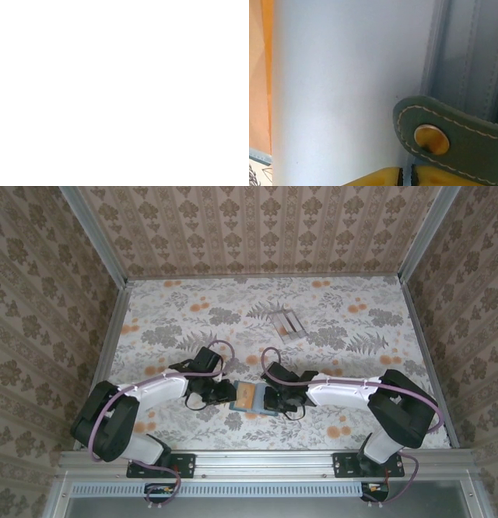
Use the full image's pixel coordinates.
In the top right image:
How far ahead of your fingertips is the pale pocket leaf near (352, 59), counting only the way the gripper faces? about 0.3 inches
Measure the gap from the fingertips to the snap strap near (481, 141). about 1.4 inches
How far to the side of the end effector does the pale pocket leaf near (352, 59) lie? left by 0.6 inches
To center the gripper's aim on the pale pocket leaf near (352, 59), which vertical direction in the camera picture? up
